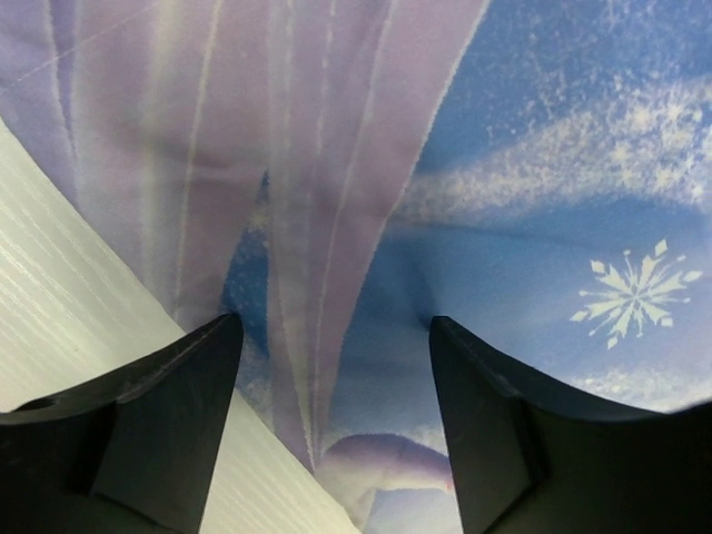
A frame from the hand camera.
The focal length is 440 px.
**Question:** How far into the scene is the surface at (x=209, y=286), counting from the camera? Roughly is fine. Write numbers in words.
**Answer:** one hundred thirty-six millimetres

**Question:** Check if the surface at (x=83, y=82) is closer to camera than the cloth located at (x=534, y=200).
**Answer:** yes

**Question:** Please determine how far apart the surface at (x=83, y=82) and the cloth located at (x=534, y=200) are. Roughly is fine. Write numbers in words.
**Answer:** one hundred thirty-one millimetres

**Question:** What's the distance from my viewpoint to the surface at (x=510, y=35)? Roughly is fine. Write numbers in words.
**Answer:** one hundred seventeen millimetres

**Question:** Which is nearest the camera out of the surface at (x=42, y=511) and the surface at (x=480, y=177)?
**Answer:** the surface at (x=42, y=511)

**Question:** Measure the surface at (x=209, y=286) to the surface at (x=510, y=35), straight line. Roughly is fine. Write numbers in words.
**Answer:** one hundred thirteen millimetres

